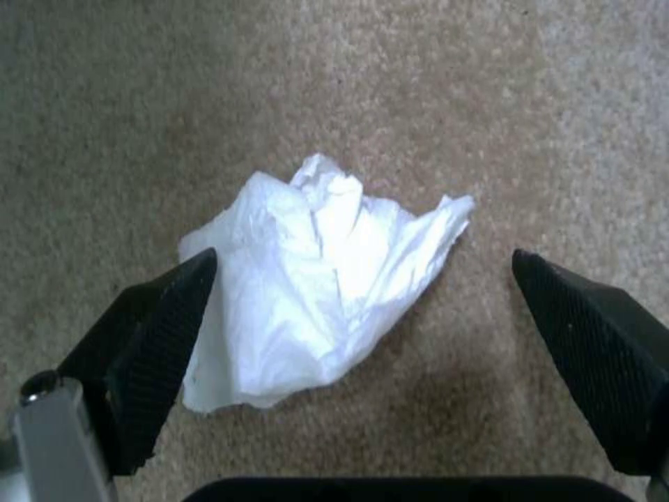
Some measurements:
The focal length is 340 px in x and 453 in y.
Q1. Please report the distance between the lens and point (594, 388). [millimetres] No need to be exact. Answer in JSON.
A1. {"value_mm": 83}

